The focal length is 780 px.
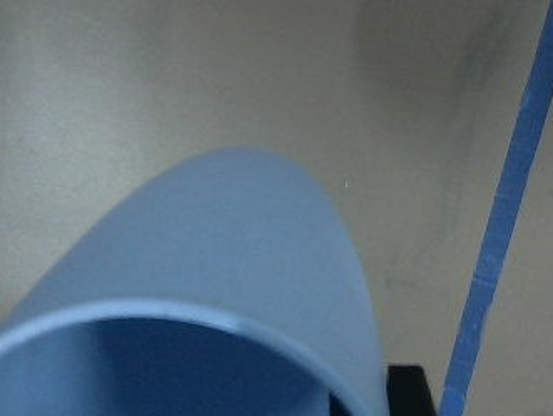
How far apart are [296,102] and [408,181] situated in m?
0.052

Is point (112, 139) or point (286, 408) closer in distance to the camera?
point (286, 408)

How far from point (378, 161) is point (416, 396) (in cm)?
15.6

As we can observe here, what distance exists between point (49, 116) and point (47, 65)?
0.020m

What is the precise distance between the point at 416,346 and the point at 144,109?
0.474ft

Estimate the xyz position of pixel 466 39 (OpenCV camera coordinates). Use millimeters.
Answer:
(67, -59, 267)

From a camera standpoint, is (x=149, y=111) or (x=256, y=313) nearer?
(x=256, y=313)

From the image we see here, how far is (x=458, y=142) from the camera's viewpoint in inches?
11.12

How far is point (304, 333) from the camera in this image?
0.129 metres

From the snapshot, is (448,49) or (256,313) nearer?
(256,313)

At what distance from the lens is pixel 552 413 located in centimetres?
32.0

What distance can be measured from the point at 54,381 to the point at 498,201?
0.577 ft

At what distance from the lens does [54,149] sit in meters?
0.315

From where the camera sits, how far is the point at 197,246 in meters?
0.144

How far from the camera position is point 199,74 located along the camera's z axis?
0.291m

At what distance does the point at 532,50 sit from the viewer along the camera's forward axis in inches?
10.41

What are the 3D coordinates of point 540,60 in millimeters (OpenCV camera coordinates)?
(93, -51, 265)

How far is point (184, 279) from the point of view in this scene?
130 millimetres

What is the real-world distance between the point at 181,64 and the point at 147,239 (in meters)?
0.155

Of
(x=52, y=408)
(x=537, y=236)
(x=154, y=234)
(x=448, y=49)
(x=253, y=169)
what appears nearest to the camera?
(x=154, y=234)

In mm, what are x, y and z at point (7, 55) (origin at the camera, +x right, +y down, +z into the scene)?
(-104, -59, 303)

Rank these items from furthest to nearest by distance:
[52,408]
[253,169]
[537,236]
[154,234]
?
[537,236]
[253,169]
[52,408]
[154,234]

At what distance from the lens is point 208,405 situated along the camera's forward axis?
203 millimetres
